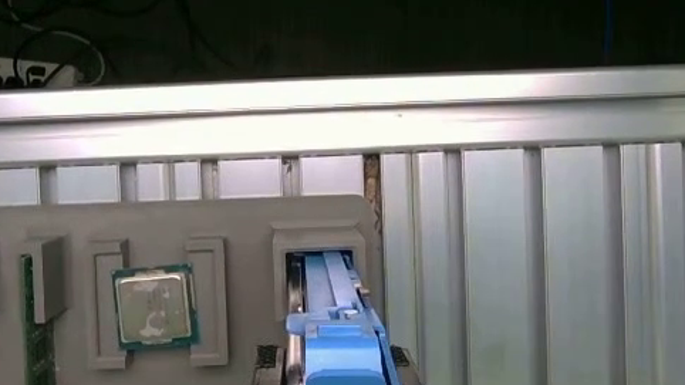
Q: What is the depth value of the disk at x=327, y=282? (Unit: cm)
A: The depth is 19.7 centimetres.
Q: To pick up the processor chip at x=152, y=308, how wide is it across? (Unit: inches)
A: roughly 1.4 inches
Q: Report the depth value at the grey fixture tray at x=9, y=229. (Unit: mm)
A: Depth: 267 millimetres.
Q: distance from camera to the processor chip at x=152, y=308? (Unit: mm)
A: Its depth is about 256 millimetres.
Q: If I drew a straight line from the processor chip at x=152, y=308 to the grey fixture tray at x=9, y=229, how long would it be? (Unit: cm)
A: The distance is about 8.0 centimetres.
